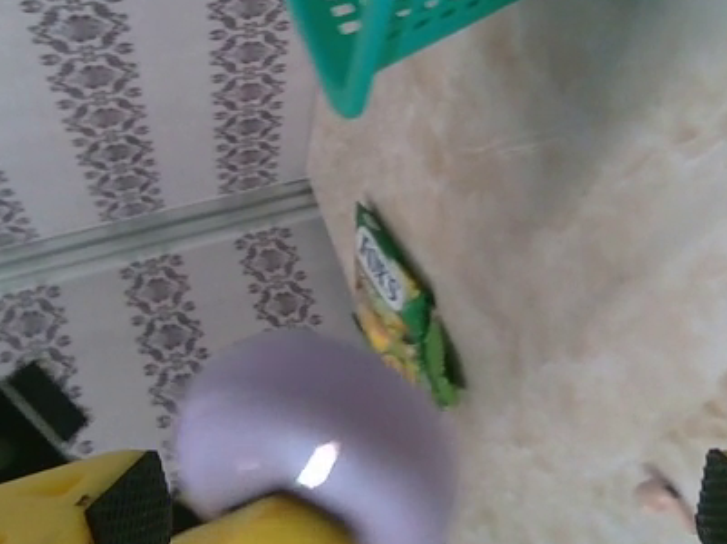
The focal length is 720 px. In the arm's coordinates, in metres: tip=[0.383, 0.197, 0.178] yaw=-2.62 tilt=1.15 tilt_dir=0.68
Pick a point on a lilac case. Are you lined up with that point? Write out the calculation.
Lilac case: pixel (314, 446)
Where the gripper would land if lowered straight down: right of the image
Gap right in the image ≈ -0.016 m
Gap up in the image ≈ -0.004 m
Image right, in the arm's axes = (cos(yaw), sin(yaw)) = (cos(-2.62), sin(-2.62)) = (-0.867, -0.498)
Image up, in the arm's axes = (-sin(yaw), cos(yaw)) = (0.498, -0.867)
Move = gap right × image right + gap up × image up = -0.016 × (-0.867, -0.498) + (-0.004) × (0.498, -0.867) = (0.012, 0.011) m
New position = tip + move = (0.383, 0.197) + (0.012, 0.011) = (0.395, 0.208) m
Length of the move = √(0.012² + 0.011²) = 0.016 m
Lined up (within 0.02 m)? 0.016 < 0.02, so yes
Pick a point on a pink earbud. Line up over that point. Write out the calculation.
Pink earbud: pixel (659, 494)
Where the gripper would land if lowered straight down: right of the image
Gap right in the image ≈ -0.088 m
Gap up in the image ≈ -0.213 m
Image right, in the arm's axes = (cos(yaw), sin(yaw)) = (cos(-2.62), sin(-2.62)) = (-0.867, -0.498)
Image up, in the arm's axes = (-sin(yaw), cos(yaw)) = (0.498, -0.867)
Move = gap right × image right + gap up × image up = -0.088 × (-0.867, -0.498) + (-0.213) × (0.498, -0.867) = (-0.030, 0.228) m
New position = tip + move = (0.383, 0.197) + (-0.030, 0.228) = (0.353, 0.425) m
Length of the move = √((-0.030)² + 0.228²) = 0.230 m
Already lined up (within 0.02 m)? 0.230 ≥ 0.02, so no
